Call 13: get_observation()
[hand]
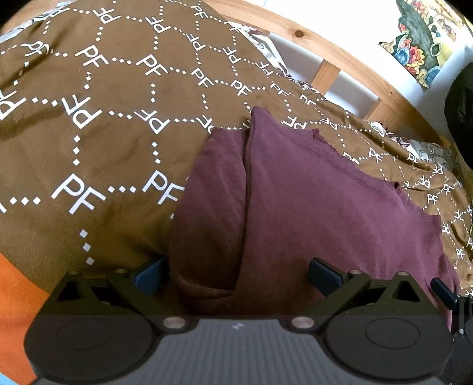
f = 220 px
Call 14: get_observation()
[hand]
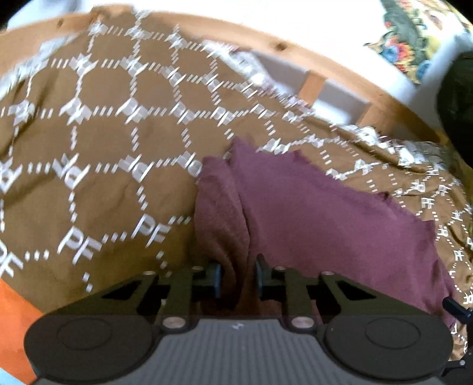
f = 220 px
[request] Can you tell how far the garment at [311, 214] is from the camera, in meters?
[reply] The garment at [311, 214] sits about 0.245 metres away.
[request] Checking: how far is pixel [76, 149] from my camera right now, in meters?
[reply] Maybe 0.153 metres.
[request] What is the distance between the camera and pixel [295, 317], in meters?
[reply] Pixel [295, 317] sits about 0.060 metres away.
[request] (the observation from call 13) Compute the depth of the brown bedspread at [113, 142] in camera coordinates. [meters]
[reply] 0.146 metres from the camera.
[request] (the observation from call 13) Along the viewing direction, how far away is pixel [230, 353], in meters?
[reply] About 0.046 metres from the camera.
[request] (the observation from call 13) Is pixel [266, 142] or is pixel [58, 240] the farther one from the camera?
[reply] Pixel [266, 142].
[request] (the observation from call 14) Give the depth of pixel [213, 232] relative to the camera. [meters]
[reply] About 0.159 metres from the camera.
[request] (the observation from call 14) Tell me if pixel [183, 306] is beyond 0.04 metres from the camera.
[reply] yes
